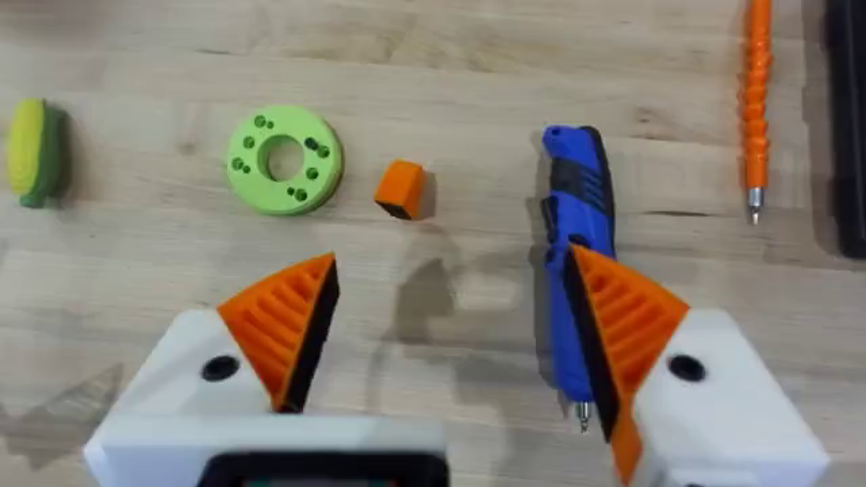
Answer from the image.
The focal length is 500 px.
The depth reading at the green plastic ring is 39 centimetres.
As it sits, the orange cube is 9 centimetres tall.
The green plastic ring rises 2 centimetres from the table.
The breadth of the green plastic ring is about 9 centimetres.
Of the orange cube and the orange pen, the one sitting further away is the orange pen.
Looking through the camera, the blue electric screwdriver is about 36 centimetres away.
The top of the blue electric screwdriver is 4 centimetres above the table.
